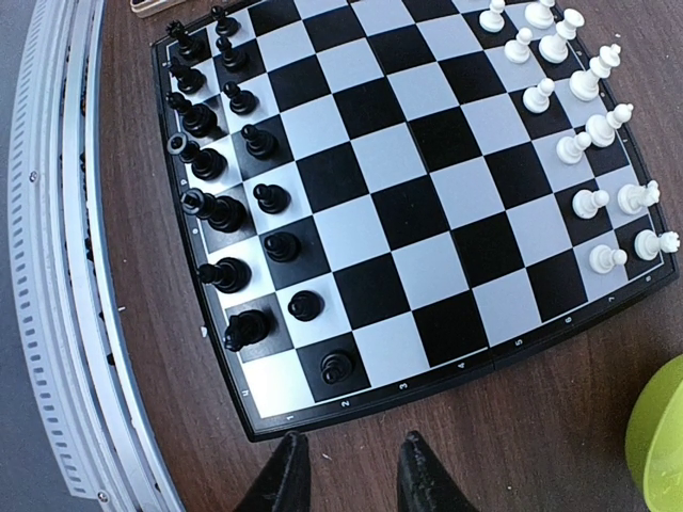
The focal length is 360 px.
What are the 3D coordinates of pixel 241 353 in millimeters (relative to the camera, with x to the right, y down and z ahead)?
(-57, 54, 187)

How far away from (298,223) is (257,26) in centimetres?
13.9

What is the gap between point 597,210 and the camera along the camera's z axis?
16.5 cm

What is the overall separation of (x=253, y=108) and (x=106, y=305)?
0.170m

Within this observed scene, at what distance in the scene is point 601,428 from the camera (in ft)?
0.575

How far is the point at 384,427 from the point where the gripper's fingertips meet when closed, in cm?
11.1

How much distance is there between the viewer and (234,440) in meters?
0.201

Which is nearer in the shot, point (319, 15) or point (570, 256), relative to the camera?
point (570, 256)

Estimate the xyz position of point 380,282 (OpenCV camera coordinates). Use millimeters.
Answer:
(17, 14, 181)

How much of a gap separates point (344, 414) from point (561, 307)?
130 mm

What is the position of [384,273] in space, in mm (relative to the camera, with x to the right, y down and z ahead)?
(19, 10, 181)

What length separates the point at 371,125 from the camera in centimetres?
18.8

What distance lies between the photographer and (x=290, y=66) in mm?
196

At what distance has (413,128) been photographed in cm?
18.5

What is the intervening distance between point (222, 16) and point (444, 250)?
0.653 feet

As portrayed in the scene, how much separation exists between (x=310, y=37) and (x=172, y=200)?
0.135 meters

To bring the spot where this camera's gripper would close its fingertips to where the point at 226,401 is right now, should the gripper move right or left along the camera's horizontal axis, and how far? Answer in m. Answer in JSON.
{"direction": "left", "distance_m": 0.076}

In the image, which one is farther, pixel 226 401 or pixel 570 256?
pixel 226 401

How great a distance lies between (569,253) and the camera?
0.563 feet

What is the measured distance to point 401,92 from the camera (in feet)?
0.614

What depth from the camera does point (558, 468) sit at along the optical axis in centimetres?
17.7

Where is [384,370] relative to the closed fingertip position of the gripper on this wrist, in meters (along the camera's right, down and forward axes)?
(0.017, 0.005, 0.086)

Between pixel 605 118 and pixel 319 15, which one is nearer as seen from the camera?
pixel 605 118

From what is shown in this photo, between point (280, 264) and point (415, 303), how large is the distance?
2.85 inches

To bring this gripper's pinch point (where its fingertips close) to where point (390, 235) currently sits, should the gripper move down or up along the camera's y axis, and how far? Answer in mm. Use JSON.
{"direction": "up", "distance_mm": 64}
